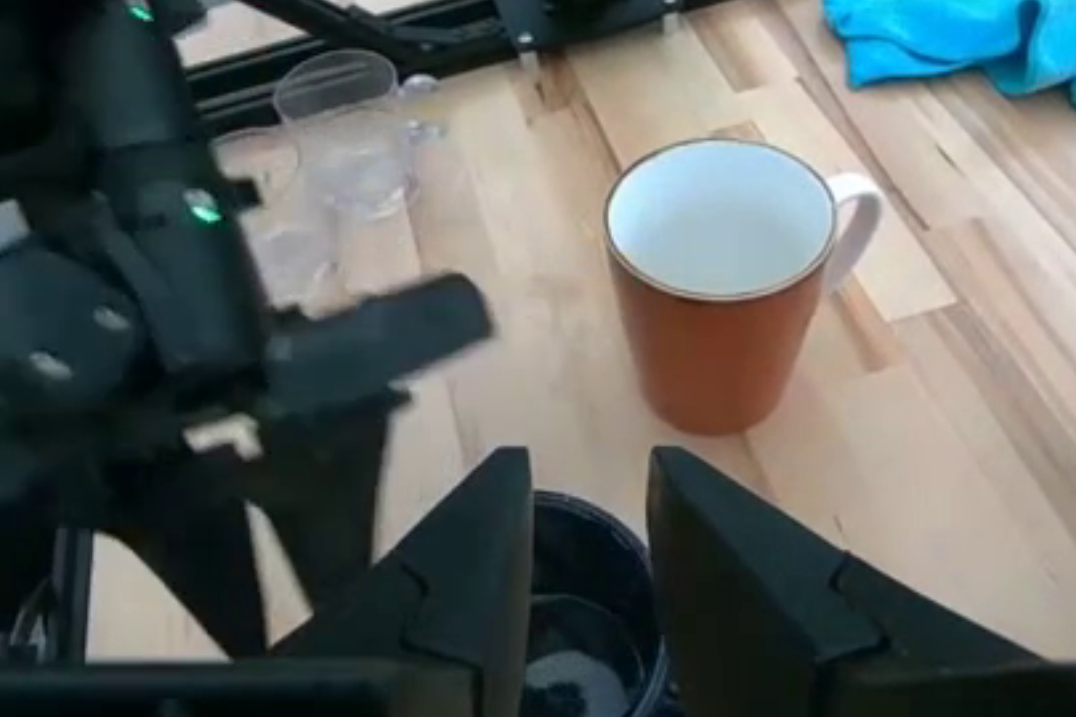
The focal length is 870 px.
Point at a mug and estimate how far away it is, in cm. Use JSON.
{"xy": [734, 250], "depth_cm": 34.5}
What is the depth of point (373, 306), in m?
0.193
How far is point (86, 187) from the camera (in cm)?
20.4
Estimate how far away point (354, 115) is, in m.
0.563
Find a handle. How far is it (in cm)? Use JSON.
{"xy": [854, 189], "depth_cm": 37.4}
